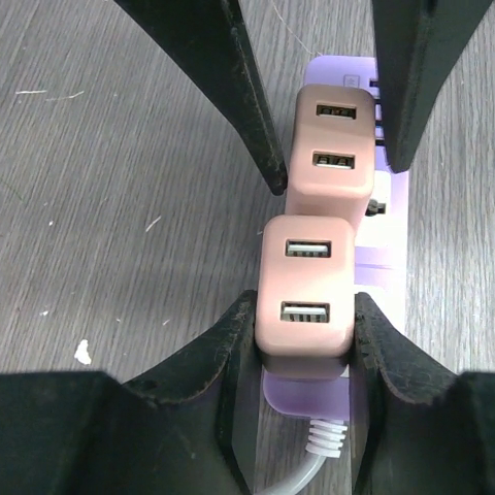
A helper must lay a rope straight from the camera to one object. Which requires the shortest rope, the pink plug at x=306, y=294 or the purple power strip at x=339, y=70?
(a) the purple power strip
(b) the pink plug
Answer: (b) the pink plug
Which half of the photo would a careless crop have to discard to lose the purple power strip at x=339, y=70, right or left?
(a) right
(b) left
Answer: (a) right
If a robot cleared objects in order of distance from the camera, farthest first, would the purple power strip at x=339, y=70 be cleared before the pink plug at x=306, y=294?
(a) yes
(b) no
Answer: (a) yes
